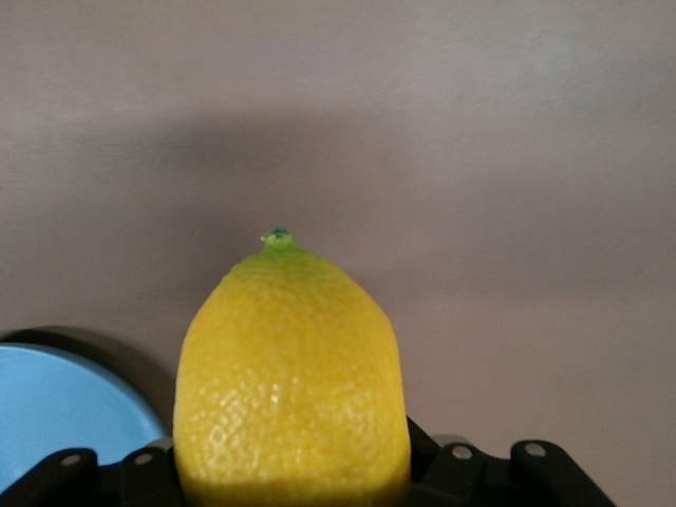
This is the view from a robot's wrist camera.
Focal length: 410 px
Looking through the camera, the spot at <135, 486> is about 9.3 centimeters away.
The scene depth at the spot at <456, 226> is 25.4 centimeters.
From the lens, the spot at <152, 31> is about 22.3 centimeters away.
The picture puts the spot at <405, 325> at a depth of 27.8 centimeters.
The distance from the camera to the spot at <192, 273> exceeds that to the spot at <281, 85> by 4.0 centimeters.
